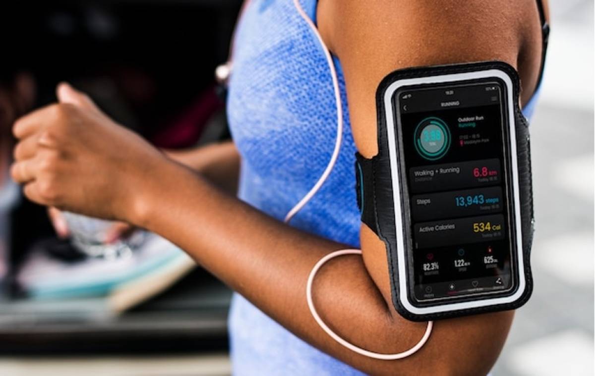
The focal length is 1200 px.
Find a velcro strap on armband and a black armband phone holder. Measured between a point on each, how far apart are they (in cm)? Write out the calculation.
Velcro strap on armband: pixel (366, 190), depth: about 85.6 cm
Black armband phone holder: pixel (451, 189), depth: about 84.3 cm
Gap across the image: about 6.0 cm
Depth gap = 85.6 - 84.3 = 1.3 cm
Total distance = sqrt(gap across the image^2 + depth gap^2) = sqrt(6.0^2 + 1.3^2) = 6.1 cm
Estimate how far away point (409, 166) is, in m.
0.84
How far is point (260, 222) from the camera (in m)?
0.94
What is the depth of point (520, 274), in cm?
86.2
